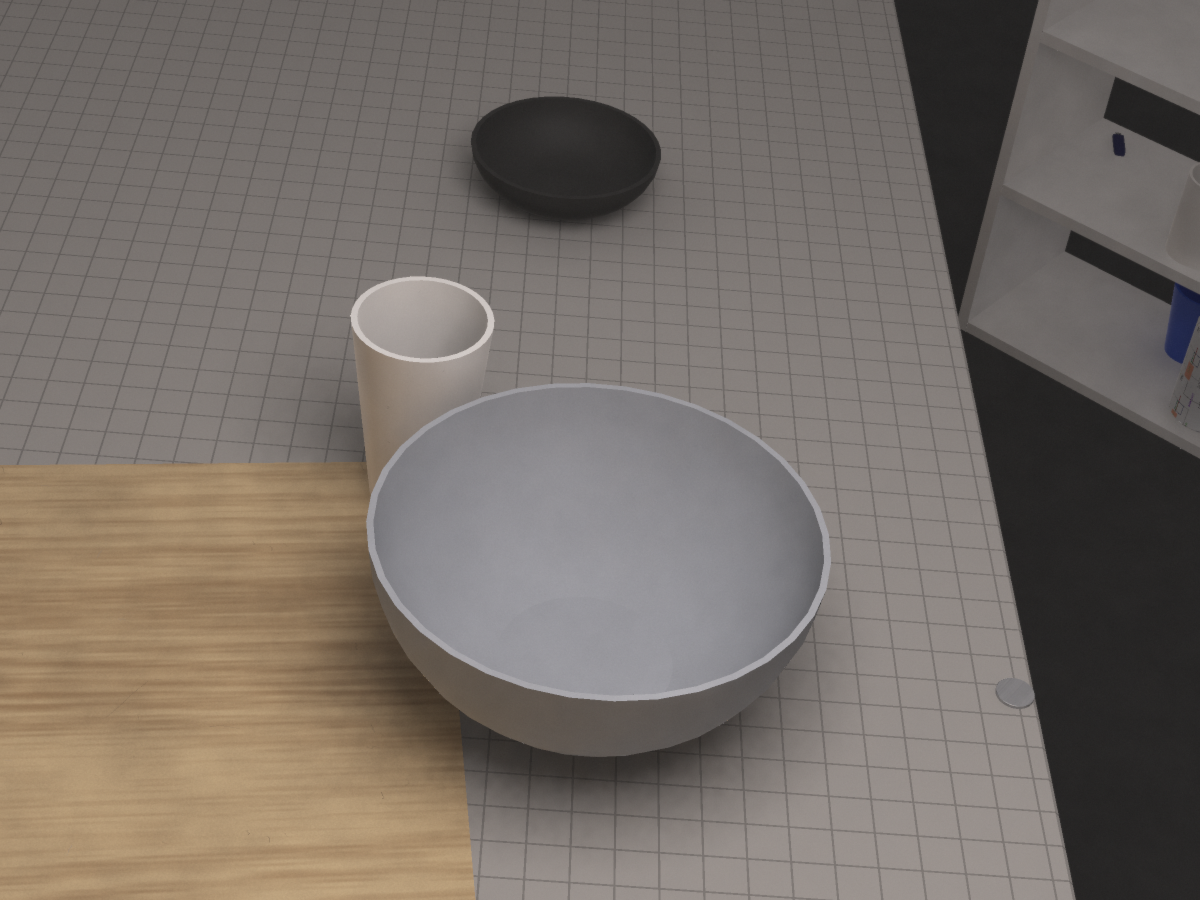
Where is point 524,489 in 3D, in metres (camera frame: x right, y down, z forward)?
(-0.036, 0.019, 0.951)

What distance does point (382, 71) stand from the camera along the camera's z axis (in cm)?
130.8

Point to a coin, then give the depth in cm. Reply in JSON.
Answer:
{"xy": [1015, 693], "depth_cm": 92.7}

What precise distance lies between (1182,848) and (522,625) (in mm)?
1110

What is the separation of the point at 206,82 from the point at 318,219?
6.62 inches

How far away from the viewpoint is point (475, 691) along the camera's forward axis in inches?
31.74

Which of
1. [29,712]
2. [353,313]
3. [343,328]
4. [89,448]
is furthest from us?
[343,328]

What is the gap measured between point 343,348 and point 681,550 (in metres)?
0.24

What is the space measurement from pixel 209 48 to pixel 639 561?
1.798ft

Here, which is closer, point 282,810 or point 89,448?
point 282,810

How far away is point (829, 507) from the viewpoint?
1018mm

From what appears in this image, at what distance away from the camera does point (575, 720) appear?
79.8 centimetres

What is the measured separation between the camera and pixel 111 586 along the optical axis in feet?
3.05

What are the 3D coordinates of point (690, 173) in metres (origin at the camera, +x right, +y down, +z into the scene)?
(0.056, -0.172, 1.247)

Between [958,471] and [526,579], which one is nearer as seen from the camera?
[526,579]

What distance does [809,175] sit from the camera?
1.26 meters

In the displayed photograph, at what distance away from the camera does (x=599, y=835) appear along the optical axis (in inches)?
33.28

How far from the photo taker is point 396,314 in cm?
96.4

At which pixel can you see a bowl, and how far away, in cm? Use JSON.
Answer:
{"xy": [565, 156], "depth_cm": 123.9}
